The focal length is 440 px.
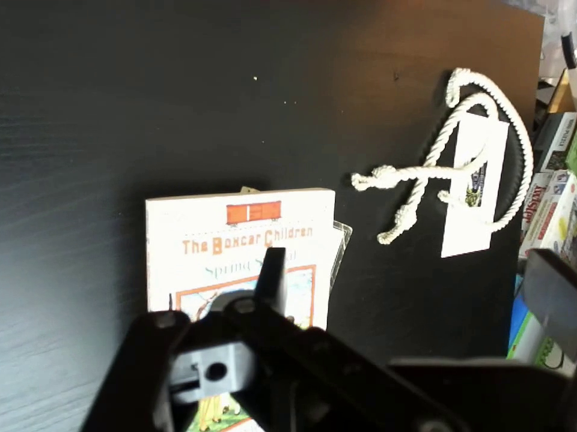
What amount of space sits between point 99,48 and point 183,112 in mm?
59

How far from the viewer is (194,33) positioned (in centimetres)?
28.9

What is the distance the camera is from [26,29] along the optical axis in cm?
23.4

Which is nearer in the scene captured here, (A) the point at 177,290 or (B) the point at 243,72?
(A) the point at 177,290

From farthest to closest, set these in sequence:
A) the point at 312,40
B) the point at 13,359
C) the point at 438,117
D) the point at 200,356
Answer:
the point at 438,117 → the point at 312,40 → the point at 13,359 → the point at 200,356

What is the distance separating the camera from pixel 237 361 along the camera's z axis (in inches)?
4.58

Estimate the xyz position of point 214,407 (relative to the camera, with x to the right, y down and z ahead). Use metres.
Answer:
(-0.050, 0.129, 0.301)

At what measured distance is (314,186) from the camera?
37.7cm

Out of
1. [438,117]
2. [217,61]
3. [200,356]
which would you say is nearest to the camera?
[200,356]

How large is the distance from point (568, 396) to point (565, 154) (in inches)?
46.68

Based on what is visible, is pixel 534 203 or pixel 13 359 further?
pixel 534 203

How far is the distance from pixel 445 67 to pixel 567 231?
0.76m

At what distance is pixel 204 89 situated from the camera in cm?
29.9

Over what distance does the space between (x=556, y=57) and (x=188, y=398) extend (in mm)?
1483

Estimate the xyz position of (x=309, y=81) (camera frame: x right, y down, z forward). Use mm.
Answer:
(17, -108, 355)

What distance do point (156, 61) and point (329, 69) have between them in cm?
14.7

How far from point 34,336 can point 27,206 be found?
7.4 cm

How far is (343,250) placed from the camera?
1.294 ft

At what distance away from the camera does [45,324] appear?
0.26 metres

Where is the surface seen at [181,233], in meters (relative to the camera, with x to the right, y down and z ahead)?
(-0.063, 0.011, 0.266)

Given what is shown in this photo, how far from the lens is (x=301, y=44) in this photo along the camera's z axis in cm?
34.4

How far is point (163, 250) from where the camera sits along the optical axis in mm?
262

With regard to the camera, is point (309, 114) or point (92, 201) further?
point (309, 114)
